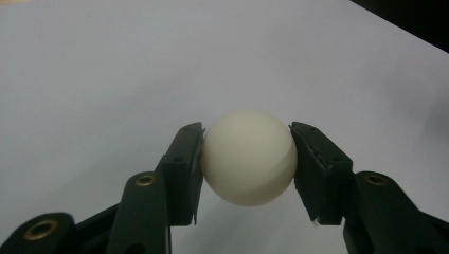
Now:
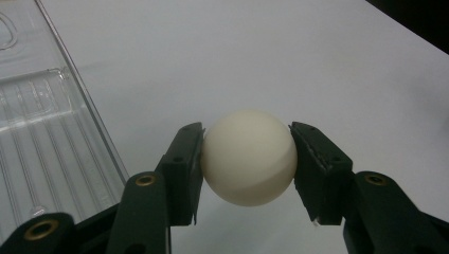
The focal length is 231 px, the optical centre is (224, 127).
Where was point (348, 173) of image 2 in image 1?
on the gripper
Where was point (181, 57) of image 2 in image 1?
[86, 86]
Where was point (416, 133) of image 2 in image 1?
[395, 143]
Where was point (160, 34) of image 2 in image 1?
[60, 58]
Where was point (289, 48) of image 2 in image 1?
[235, 54]
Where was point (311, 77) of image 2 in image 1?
[262, 89]
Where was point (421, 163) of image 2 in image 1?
[404, 183]
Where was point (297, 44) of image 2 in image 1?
[245, 48]
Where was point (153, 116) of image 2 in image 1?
[29, 181]
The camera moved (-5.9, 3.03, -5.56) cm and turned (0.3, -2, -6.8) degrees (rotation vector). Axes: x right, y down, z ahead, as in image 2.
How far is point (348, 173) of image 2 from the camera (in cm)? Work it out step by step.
Same point in image 1: it moves with the camera, so can't triangulate
Depth ≈ 6.9 cm
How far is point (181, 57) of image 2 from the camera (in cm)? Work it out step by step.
Same point in image 1: (86, 86)
Lens distortion: small
Corrected for the turn = (86, 86) rotated by (-0.3, 2, 6.8) degrees = (102, 73)
Disparity in x = 102 − 181 = -79 px
Pixels from centre = 102 − 224 = -122 px
Depth = (focal length × move right − pixels from centre × move ahead) / disparity = (231 × (-5.9) − (-122) × (-5.56)) / (-79) = (-1362.9 − 678.32) / (-79) = -2041.22 / (-79) = 25.8 cm
